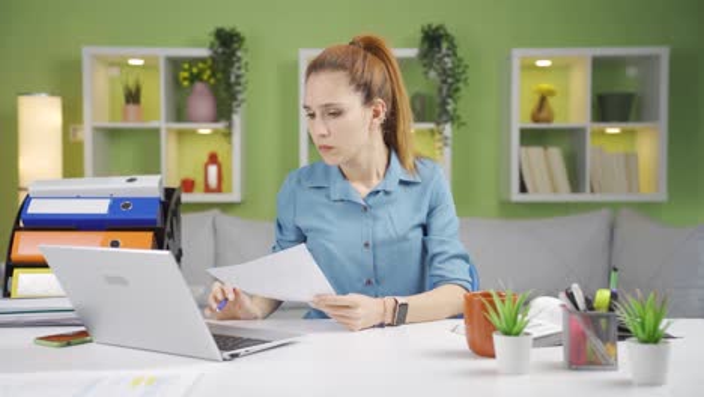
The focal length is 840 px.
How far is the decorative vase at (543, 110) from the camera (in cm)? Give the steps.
Opposite edges: (542, 94), (542, 123)
Real size ≈ 14.3 cm
Size in the image = 123 − 94 = 29 px
Depth = focal length × real size ÷ size in the image = 840 × 14.3 ÷ 29 = 414.2 cm
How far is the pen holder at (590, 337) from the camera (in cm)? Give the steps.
Opposite edges: (590, 311), (590, 369)
Real size ≈ 8.9 cm
Size in the image = 369 − 311 = 58 px
Depth = focal length × real size ÷ size in the image = 840 × 8.9 ÷ 58 = 128.9 cm
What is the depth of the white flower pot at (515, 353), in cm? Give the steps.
Opposite edges: (512, 336), (512, 374)
Real size ≈ 5.7 cm
Size in the image = 374 − 336 = 38 px
Depth = focal length × real size ÷ size in the image = 840 × 5.7 ÷ 38 = 126.0 cm
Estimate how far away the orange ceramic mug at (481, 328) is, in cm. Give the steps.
Opposite edges: (477, 291), (482, 357)
Real size ≈ 10.9 cm
Size in the image = √((482 − 477)² + (357 − 291)²) = 66 px
Depth = focal length × real size ÷ size in the image = 840 × 10.9 ÷ 66 = 138.7 cm
